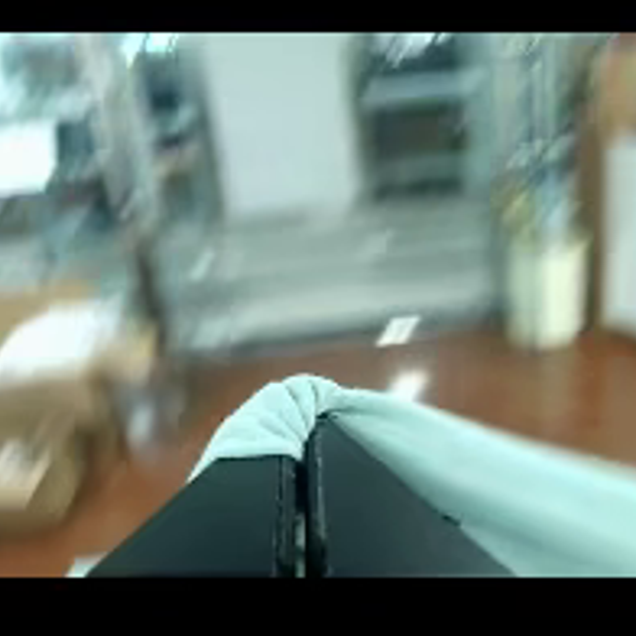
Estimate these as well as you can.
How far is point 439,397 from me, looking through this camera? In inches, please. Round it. ~53 inches
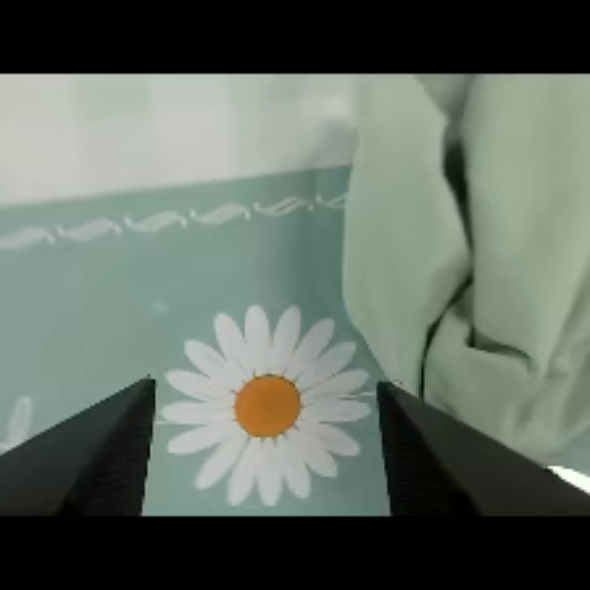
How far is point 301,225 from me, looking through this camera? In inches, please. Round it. ~14 inches
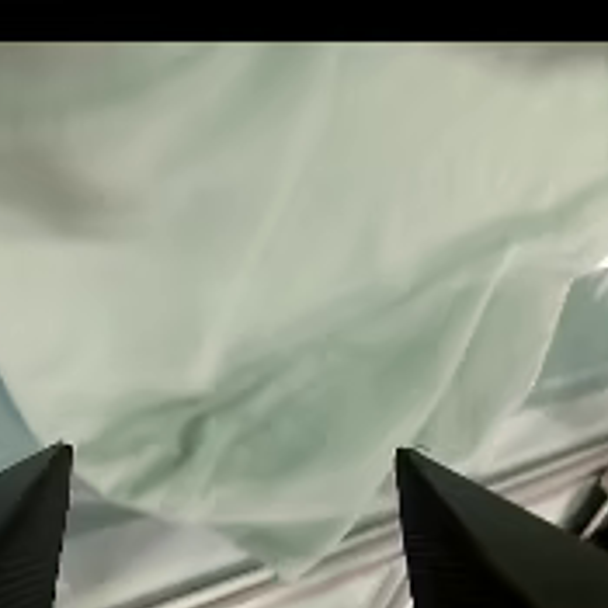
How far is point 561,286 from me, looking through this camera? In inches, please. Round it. ~17 inches
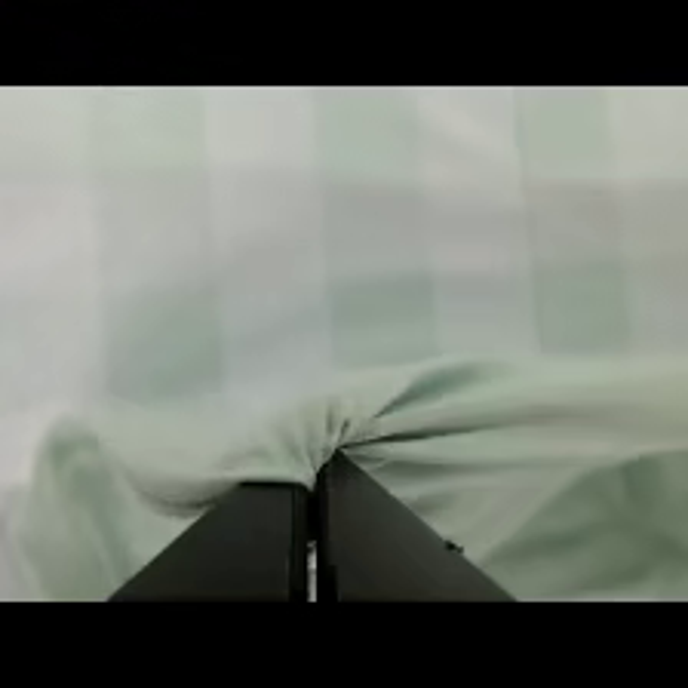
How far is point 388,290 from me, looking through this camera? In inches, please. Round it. ~10 inches
